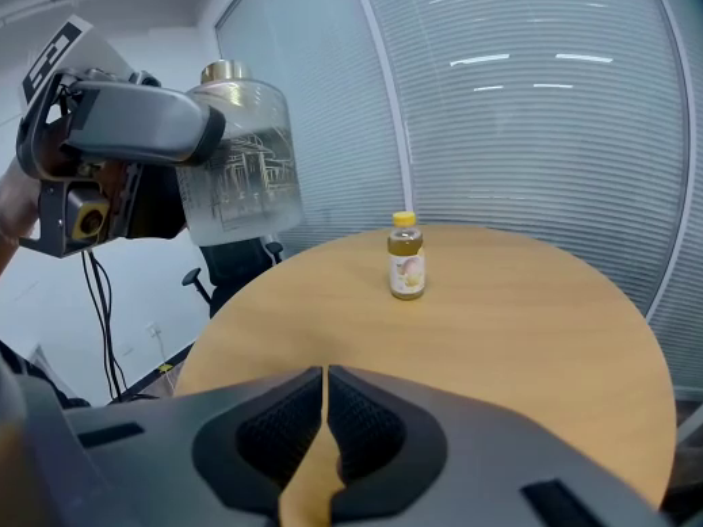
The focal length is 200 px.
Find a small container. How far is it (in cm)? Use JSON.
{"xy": [237, 172], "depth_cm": 7.9}
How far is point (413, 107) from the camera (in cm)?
60.5
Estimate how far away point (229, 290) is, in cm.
135.2
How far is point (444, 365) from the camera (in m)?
0.25
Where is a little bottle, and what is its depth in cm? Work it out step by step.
Position in the image: (402, 259)
Edge pixels: (389, 255), (424, 255)
Size in pixels = 424 - 389 = 35 px
Real size ≈ 6.5 cm
Depth = focal length * real size / size in pixels = 200 * 6.5 / 35 = 37.1 cm
